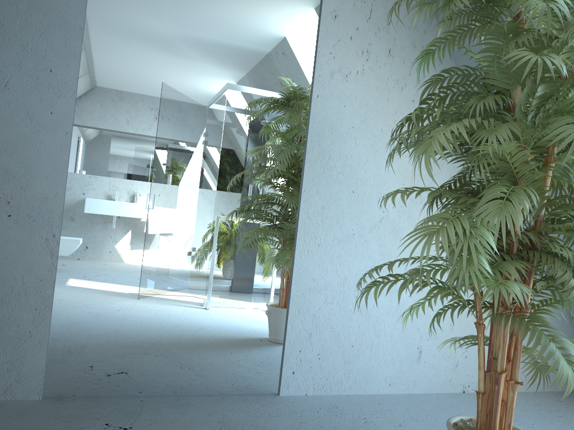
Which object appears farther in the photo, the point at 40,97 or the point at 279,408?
the point at 279,408

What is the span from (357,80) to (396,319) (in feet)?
4.31

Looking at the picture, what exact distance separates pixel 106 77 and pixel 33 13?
38 centimetres

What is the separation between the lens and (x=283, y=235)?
2.52 m

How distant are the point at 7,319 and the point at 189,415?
0.88 m

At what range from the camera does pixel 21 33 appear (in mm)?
2095

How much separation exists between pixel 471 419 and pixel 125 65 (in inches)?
80.2

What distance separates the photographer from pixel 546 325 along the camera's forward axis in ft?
4.87

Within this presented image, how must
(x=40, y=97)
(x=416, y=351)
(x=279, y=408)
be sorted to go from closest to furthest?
(x=40, y=97) < (x=279, y=408) < (x=416, y=351)

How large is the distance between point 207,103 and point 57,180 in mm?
755

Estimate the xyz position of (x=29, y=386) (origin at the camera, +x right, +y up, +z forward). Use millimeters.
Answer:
(-1108, -740, 2142)

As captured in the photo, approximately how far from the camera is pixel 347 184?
8.59 feet

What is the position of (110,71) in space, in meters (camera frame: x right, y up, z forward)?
(-0.79, 0.64, 2.23)

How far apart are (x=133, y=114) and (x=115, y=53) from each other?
0.28 metres

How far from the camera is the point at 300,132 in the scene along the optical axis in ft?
8.33

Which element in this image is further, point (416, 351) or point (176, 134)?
point (416, 351)

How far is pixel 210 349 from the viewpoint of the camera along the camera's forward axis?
2.42 m

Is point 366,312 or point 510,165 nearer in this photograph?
point 510,165

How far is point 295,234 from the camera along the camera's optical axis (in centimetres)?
254

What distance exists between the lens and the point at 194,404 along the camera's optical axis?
2290 mm

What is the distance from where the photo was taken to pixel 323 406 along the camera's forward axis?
2444 millimetres

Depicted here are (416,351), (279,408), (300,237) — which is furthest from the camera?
(416,351)

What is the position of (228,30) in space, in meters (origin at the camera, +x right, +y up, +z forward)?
(-0.28, 0.89, 2.40)
